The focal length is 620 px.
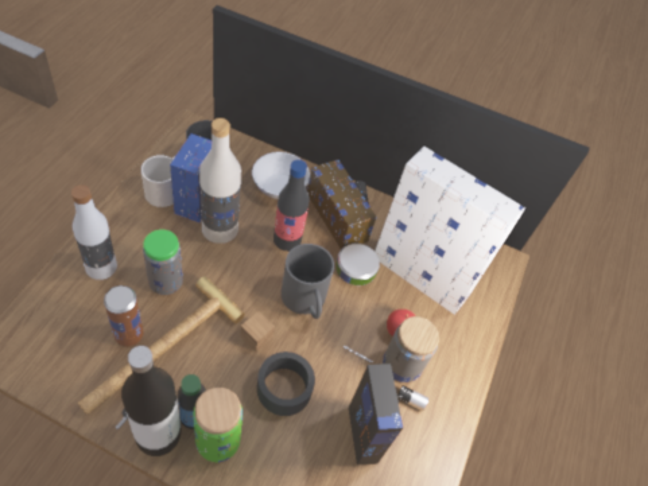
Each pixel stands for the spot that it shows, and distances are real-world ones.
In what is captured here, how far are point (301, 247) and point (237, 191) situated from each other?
16.1cm

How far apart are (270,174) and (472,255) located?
50.4 centimetres

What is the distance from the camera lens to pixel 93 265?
1.148m

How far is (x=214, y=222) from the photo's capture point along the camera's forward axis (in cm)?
121.9

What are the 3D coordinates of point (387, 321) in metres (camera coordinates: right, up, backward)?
(0.119, -0.147, -1.189)

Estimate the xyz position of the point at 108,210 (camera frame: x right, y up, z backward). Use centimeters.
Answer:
(-45.4, 6.8, -128.4)

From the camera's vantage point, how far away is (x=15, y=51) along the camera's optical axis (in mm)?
2146

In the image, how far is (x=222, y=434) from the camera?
0.922 meters

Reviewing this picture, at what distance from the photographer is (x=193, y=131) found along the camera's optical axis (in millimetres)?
1342

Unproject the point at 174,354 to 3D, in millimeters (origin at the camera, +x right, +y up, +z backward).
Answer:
(-272, -203, -1122)

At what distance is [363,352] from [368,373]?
216mm

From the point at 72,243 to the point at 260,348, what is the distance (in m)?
0.441

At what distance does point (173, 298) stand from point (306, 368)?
0.298 meters

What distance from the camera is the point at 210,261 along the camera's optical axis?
49.07 inches

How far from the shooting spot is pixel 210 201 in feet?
3.831

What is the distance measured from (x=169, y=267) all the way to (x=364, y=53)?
1.939 m

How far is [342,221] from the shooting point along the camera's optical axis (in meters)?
1.253

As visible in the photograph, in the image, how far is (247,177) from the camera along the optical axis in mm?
1389
